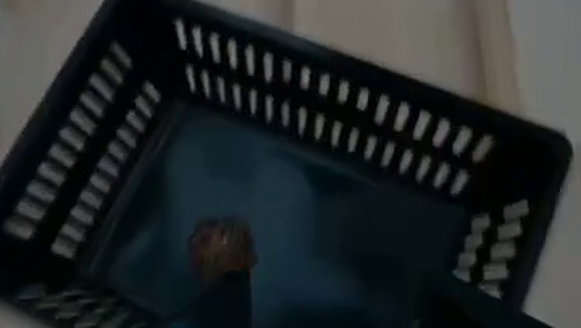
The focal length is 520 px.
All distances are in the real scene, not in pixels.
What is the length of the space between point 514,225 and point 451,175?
0.04 metres

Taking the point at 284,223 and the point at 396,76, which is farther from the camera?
the point at 284,223

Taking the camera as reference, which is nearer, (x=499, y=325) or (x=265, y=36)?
(x=499, y=325)

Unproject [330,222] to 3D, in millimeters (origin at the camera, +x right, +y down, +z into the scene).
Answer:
(15, 22, 201)

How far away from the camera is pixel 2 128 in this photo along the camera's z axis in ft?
0.73

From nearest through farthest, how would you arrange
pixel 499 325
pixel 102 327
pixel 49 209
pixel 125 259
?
1. pixel 499 325
2. pixel 102 327
3. pixel 49 209
4. pixel 125 259

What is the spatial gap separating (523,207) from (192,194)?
0.12 meters

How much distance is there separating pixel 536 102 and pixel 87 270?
0.622 feet

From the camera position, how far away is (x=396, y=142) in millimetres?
186

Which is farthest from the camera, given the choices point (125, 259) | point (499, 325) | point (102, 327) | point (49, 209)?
point (125, 259)

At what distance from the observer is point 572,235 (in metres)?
0.20

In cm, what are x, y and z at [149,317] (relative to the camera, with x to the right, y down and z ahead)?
(-5.1, 5.6, 18.6)

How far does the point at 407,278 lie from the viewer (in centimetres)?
19.1

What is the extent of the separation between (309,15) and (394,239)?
10.6 centimetres

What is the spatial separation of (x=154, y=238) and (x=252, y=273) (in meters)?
0.04

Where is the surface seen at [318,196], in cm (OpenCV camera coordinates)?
(1.1, 1.3, 20.4)

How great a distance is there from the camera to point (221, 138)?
0.704ft

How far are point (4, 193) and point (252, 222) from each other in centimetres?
8.6

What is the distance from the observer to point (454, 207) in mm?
198

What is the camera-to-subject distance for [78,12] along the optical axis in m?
0.24

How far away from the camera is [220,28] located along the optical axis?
0.18 metres

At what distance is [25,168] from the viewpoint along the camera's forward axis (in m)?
0.16

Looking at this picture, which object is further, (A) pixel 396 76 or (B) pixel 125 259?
(B) pixel 125 259
